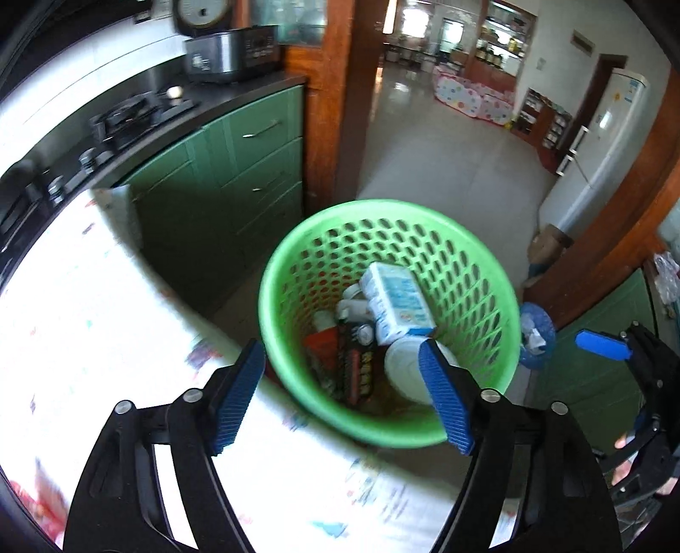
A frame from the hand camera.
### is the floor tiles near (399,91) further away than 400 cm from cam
no

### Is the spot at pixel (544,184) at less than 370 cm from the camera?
yes

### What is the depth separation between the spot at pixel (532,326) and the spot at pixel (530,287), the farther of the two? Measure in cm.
approx. 27.7 cm

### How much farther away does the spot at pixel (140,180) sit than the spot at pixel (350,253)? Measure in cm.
approx. 6.4 cm

